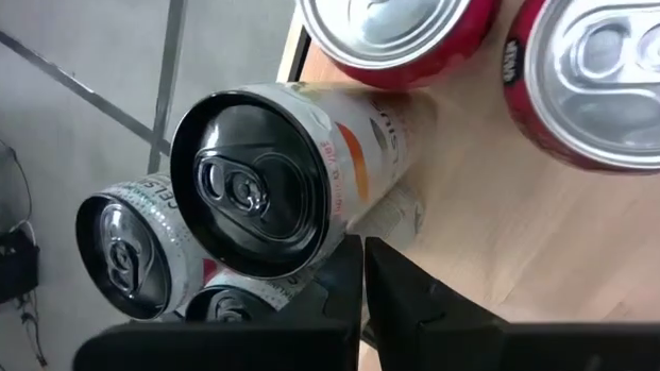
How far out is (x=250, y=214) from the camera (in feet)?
0.336

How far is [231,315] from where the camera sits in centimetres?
11.2

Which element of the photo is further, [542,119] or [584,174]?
[584,174]

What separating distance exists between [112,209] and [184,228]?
0.093ft

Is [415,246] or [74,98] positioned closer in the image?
[415,246]

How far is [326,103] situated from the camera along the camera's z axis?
0.338 feet

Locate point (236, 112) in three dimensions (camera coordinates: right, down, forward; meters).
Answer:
(-0.026, -0.021, 0.097)

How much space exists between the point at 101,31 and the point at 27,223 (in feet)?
5.659

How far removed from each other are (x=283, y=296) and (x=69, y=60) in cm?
221.3

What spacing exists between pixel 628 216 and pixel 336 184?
0.233 meters

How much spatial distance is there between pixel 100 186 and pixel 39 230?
933 mm

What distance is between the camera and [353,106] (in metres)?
0.114

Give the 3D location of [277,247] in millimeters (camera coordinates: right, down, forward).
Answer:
(-16, 18, 103)

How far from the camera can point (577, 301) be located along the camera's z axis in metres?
0.248

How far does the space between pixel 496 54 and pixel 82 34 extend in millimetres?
2052

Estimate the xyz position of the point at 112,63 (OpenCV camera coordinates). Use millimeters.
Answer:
(-1027, -576, 1619)

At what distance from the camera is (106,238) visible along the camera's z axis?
0.135 meters

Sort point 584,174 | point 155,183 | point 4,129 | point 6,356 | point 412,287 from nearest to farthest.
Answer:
1. point 412,287
2. point 155,183
3. point 584,174
4. point 4,129
5. point 6,356

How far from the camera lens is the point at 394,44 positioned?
0.096m

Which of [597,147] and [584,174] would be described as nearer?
[597,147]

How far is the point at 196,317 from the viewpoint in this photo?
120mm

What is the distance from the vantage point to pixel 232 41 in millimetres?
1289

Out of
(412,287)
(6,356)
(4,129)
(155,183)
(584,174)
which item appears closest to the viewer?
(412,287)
